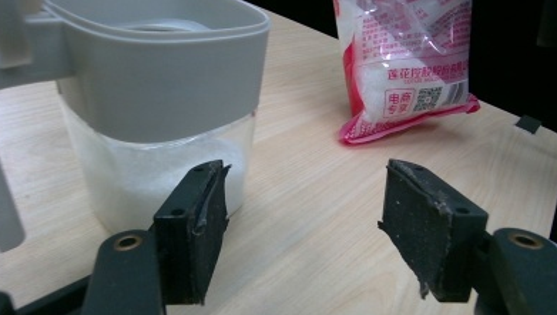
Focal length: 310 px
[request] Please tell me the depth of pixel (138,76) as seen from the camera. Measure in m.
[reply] 0.09 m
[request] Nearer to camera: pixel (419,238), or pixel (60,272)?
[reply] Pixel (419,238)
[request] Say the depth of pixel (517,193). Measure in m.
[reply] 0.26 m
